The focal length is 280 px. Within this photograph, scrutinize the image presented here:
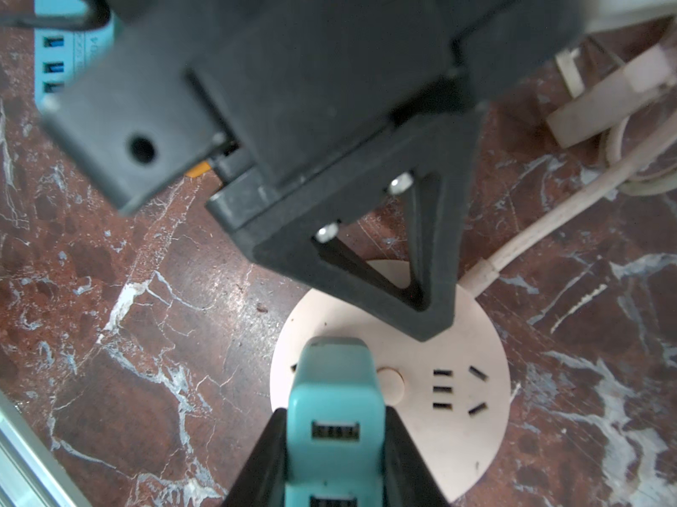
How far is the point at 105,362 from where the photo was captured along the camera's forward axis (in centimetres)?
18.1

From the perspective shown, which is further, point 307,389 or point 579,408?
point 579,408

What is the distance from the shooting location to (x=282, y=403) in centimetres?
13.2

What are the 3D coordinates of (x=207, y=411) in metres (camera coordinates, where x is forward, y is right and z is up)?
(0.170, -0.079, -0.089)

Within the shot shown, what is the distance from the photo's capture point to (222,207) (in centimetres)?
6.3

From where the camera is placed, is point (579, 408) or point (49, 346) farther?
point (49, 346)

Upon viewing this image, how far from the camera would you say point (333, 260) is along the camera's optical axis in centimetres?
8.3

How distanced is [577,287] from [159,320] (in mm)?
230

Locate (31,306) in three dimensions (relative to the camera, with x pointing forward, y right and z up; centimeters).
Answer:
(18.8, -20.9, -3.4)

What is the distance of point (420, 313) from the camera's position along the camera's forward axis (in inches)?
4.03

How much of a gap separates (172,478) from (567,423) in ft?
0.74

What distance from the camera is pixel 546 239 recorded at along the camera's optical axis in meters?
0.14

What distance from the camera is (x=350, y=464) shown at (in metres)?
0.07

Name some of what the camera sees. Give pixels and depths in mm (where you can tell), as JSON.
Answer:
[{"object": "round pink socket", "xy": [453, 430], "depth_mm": 117}, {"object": "teal plug", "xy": [333, 385], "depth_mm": 74}, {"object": "bundled white coil", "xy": [673, 145]}]

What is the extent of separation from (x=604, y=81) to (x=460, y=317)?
96mm

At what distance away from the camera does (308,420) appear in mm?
72

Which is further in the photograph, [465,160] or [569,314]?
[569,314]

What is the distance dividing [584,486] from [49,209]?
0.34 m
